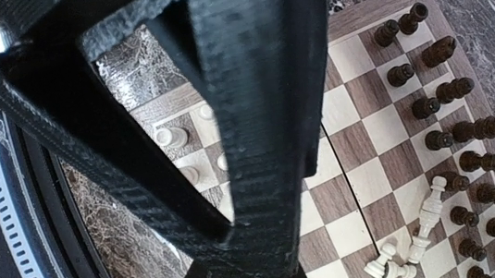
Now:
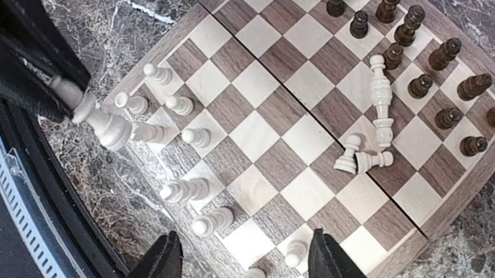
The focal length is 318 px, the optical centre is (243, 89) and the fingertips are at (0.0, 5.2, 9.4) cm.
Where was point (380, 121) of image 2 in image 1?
[419, 241]
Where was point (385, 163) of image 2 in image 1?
[408, 277]
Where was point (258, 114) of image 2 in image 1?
[310, 195]
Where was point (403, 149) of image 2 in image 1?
[425, 264]
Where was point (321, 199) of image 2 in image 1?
out of view
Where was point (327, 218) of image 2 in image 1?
out of view
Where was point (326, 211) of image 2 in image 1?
out of view
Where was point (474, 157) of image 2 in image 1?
out of view
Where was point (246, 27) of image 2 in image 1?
[326, 94]
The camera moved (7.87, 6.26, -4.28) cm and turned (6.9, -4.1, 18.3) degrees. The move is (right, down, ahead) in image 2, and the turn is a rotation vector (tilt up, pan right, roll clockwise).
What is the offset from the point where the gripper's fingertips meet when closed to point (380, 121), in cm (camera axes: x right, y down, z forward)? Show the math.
Match in image 1: (419, 241)
Lens distortion: too large to triangulate
Depth by eye ≈ 21.1 cm
Right of the camera ≈ 9.7 cm
Down from the camera ≈ 2.3 cm
From the fingertips = (right, down, depth) - fingertips = (9.7, 2.3, 21.1) - (0.0, 5.2, 9.4) = (9.7, -2.9, 11.7) cm
Between the fingers? no
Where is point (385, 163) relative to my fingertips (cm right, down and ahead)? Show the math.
Match in image 1: (408, 277)
Lens distortion: too large to triangulate
Depth by eye ≈ 20.6 cm
Right of the camera ≈ 10.0 cm
Down from the camera ≈ 5.3 cm
From the fingertips = (right, down, depth) - fingertips = (10.0, 5.3, 20.6) - (0.0, 5.2, 9.4) = (10.0, 0.1, 11.2) cm
Between the fingers? no
